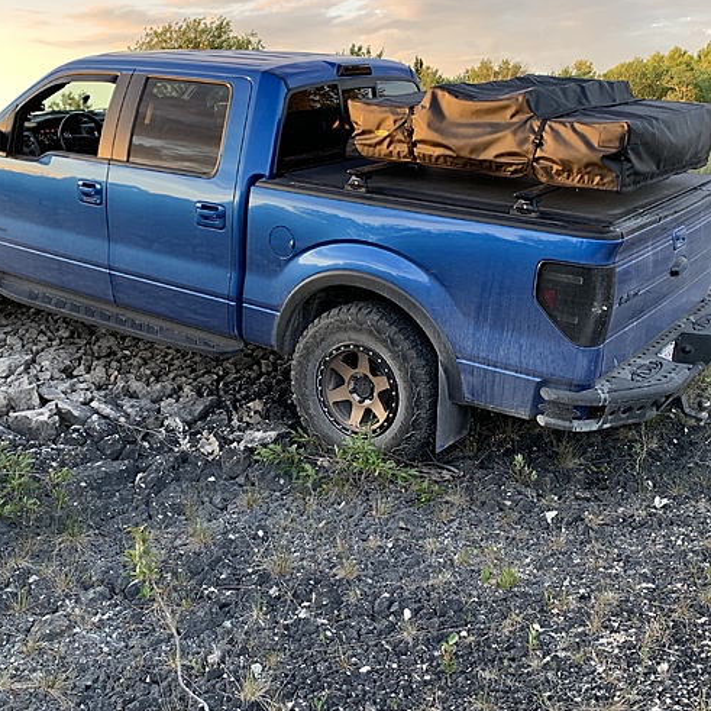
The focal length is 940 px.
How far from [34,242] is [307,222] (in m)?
2.29

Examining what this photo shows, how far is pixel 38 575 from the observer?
13.6 ft

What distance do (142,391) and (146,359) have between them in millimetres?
580

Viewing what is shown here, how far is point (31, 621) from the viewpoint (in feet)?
12.6

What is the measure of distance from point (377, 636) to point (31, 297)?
3.77 m

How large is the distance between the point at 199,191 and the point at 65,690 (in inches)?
109

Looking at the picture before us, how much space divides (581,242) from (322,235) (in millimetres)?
1362

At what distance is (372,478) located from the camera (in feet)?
16.2

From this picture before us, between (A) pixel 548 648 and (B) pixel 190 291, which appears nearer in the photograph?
(A) pixel 548 648

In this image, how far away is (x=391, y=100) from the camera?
4950 mm

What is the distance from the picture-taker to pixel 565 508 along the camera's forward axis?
4757mm

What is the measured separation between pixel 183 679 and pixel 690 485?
284 centimetres

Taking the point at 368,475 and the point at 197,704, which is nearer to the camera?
the point at 197,704

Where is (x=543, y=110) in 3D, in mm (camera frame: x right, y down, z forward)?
(881, -1147, 4445)

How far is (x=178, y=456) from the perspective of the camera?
5192 mm

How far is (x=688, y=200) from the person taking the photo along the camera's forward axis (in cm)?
502

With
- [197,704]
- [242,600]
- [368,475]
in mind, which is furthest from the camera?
[368,475]

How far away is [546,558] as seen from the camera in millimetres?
4338

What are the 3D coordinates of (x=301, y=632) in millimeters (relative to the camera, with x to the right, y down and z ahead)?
(-215, 1105, 3784)

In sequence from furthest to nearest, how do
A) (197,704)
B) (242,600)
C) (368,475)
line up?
(368,475), (242,600), (197,704)

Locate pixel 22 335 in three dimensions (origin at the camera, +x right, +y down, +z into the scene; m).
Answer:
(-2.45, -0.15, 6.84)

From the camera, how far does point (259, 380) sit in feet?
20.1
